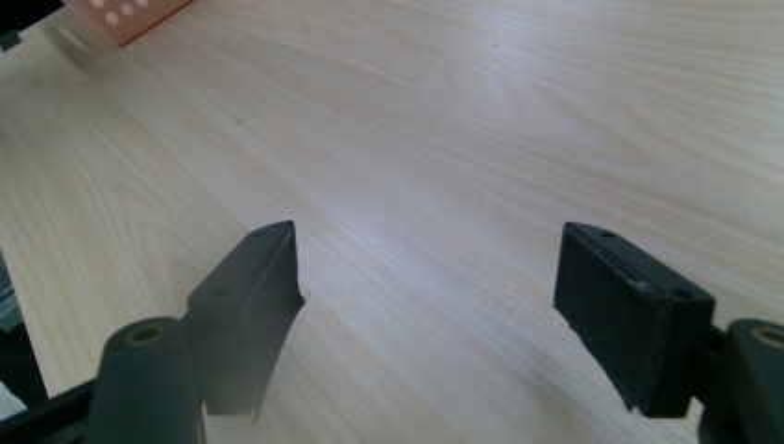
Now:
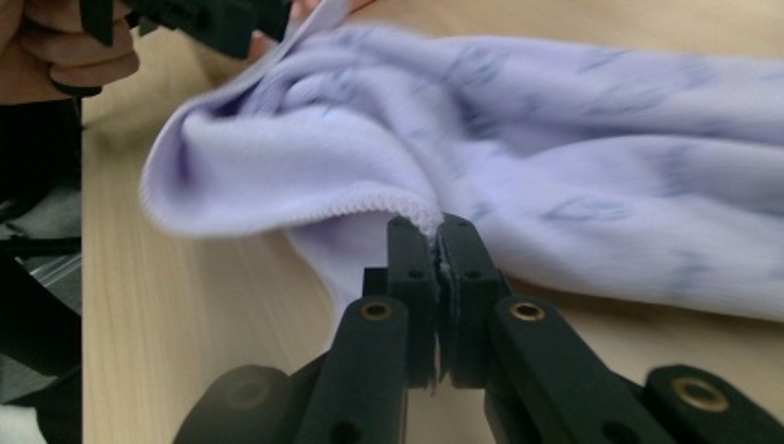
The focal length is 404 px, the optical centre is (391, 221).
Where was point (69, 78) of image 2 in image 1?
out of view
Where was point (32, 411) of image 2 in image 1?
out of view
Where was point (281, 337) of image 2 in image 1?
[158, 192]
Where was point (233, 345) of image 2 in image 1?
[124, 207]
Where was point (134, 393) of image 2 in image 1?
[50, 256]
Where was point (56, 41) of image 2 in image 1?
out of view
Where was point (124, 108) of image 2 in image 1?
out of view
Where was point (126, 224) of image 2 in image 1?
[21, 173]
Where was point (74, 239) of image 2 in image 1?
out of view
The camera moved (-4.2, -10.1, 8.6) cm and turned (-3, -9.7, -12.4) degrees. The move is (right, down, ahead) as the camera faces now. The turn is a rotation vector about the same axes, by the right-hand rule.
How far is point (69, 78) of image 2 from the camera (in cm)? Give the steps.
In image 1: out of view, so can't triangulate
Estimated depth ≈ 21.8 cm
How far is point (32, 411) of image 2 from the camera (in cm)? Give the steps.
In image 1: out of view, so can't triangulate
Estimated depth ≈ 25.2 cm
